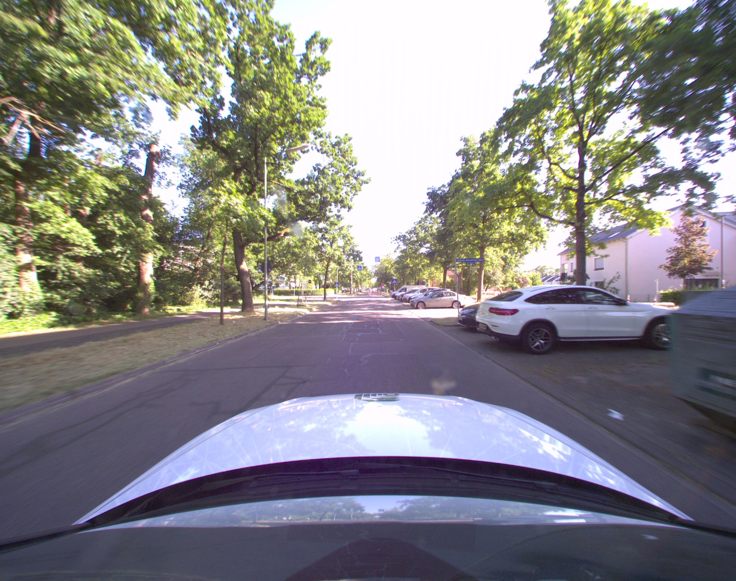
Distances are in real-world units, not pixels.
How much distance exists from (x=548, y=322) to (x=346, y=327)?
717 centimetres

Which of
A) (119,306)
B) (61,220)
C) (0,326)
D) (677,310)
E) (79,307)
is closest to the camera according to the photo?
(677,310)

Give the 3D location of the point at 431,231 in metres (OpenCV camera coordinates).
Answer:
(7.28, -7.07, 34.23)

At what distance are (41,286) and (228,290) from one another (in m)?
15.0

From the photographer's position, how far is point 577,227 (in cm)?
1263

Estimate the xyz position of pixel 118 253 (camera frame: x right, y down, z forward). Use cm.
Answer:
(-1152, -157, 1247)

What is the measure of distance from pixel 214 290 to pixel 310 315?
1211 centimetres

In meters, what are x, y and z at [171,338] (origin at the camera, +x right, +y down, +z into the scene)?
(-6.15, 1.49, 8.42)

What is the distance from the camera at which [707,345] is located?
9.35ft

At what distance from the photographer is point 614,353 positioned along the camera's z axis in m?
6.14

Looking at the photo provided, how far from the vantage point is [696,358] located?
9.71 feet

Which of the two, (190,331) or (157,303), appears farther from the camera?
(157,303)

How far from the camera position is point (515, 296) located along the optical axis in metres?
6.80

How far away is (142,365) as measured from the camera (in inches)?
231

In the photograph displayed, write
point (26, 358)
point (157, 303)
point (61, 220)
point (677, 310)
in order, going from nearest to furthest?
point (677, 310)
point (26, 358)
point (61, 220)
point (157, 303)

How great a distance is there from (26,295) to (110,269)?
20.8 ft

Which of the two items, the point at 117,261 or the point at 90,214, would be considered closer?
the point at 90,214

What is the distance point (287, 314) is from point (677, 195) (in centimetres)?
1846

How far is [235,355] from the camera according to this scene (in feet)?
22.5

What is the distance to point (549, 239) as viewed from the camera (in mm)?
20624

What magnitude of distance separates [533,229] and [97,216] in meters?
24.2

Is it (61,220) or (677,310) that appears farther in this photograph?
(61,220)

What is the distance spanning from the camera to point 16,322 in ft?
32.5
